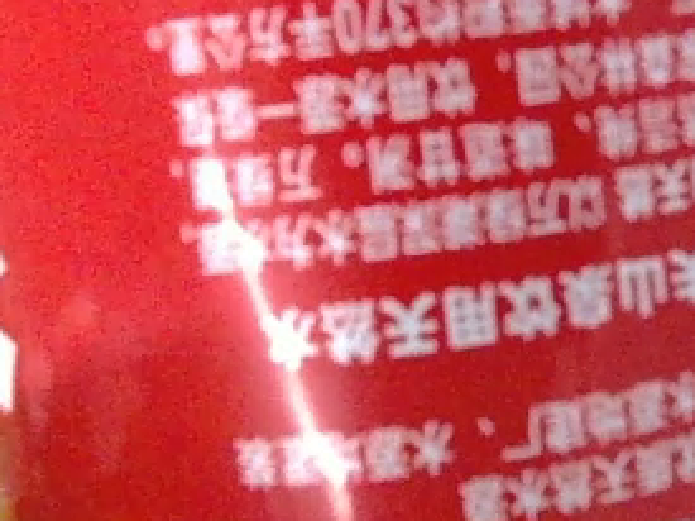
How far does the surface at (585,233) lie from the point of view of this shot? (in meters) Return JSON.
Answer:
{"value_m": 0.049}
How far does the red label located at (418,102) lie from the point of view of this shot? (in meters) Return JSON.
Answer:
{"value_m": 0.049}
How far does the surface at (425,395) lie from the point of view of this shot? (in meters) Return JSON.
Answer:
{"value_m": 0.050}
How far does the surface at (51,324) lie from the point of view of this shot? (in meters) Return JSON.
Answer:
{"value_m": 0.058}
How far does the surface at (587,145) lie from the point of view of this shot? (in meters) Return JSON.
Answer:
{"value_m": 0.049}
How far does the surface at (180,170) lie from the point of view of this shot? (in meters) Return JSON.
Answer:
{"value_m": 0.052}
